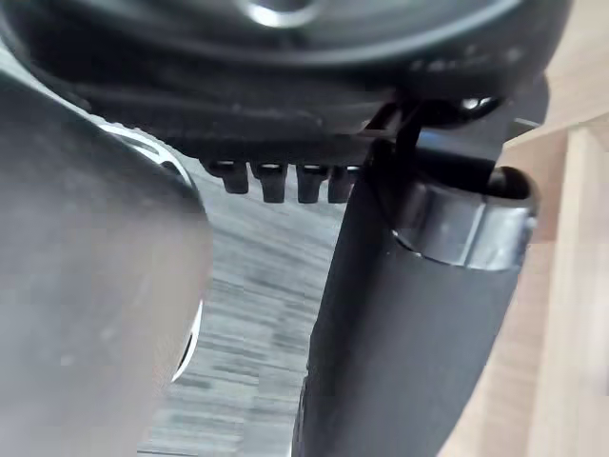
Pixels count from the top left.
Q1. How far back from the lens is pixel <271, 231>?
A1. It's roughly 0.643 metres from the lens.

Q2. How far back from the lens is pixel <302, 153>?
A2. It's roughly 0.076 metres from the lens.

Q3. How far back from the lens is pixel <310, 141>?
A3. It's roughly 0.065 metres from the lens.

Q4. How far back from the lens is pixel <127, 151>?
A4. It's roughly 0.087 metres from the lens.

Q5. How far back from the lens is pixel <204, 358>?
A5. It's roughly 0.573 metres from the lens.

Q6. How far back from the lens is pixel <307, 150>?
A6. It's roughly 0.073 metres from the lens.

